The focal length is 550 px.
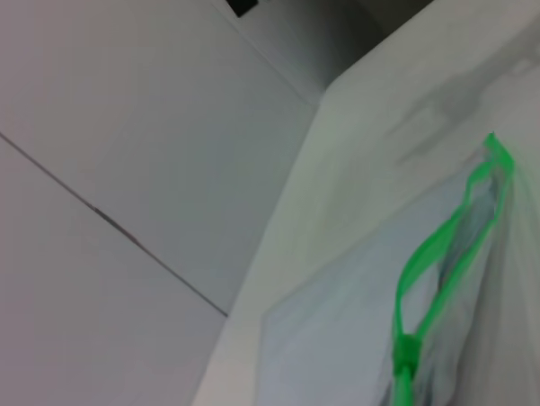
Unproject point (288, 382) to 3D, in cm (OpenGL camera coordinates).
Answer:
(1.4, -13.0, -39.9)

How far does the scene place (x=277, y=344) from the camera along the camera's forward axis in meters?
0.445

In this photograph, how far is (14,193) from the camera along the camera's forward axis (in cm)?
46.5

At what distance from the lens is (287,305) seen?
0.477 meters

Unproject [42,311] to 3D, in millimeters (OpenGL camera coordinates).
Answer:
(-181, -87, -435)

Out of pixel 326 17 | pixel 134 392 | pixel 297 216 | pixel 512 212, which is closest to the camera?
pixel 512 212

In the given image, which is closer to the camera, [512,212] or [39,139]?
[512,212]

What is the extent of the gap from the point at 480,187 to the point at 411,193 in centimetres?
7.4

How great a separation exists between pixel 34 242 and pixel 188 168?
20.3 centimetres

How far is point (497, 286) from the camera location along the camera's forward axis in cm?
30.2

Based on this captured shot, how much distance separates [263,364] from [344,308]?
85 mm

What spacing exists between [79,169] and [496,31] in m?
0.417

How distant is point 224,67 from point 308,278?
383 millimetres

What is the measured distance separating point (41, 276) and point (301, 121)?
47.7 centimetres

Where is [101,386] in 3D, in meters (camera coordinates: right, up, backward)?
(-0.135, -0.147, -0.437)

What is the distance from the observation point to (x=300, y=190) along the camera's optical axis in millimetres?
639

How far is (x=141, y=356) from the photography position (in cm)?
47.2

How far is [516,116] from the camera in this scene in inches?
16.09

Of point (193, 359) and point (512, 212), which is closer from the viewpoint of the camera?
point (512, 212)

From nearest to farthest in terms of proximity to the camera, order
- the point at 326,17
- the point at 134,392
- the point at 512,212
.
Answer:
the point at 512,212 < the point at 134,392 < the point at 326,17

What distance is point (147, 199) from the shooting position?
554mm

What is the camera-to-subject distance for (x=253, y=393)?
422mm

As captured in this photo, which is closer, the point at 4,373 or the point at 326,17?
the point at 4,373
